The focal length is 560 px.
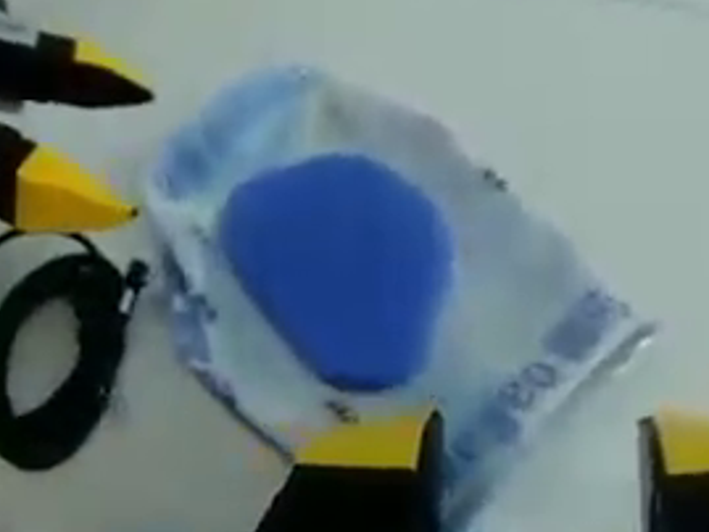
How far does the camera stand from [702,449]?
0.260ft

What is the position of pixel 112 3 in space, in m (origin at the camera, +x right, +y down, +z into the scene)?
(-0.258, -0.235, 0.476)

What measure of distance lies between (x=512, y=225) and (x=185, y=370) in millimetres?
137

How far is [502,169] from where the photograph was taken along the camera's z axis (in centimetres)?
21.9

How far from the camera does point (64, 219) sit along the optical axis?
0.190 metres

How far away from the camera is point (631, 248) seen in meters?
0.181

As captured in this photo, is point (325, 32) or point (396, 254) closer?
point (396, 254)

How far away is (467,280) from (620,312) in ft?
0.178

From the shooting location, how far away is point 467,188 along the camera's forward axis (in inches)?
7.99

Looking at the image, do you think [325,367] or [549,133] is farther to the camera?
[549,133]

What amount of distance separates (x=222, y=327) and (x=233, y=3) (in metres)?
0.277

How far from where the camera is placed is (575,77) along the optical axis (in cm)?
23.9

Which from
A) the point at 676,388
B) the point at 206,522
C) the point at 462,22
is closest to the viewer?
the point at 676,388

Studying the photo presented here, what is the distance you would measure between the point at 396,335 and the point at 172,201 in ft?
0.423

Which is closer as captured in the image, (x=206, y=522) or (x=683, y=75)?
(x=206, y=522)

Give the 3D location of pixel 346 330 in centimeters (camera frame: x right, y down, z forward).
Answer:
(-0.3, 2.1, 18.8)

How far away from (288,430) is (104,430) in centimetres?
8.6

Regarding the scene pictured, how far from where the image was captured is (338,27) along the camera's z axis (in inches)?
12.59

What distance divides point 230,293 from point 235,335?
0.68 inches

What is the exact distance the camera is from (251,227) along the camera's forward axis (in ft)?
0.742

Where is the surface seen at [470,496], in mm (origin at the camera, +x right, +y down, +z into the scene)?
(26, 61, 136)

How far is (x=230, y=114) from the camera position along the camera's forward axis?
0.854ft

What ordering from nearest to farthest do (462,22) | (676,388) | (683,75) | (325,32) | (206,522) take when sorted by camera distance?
(676,388) < (206,522) < (683,75) < (462,22) < (325,32)
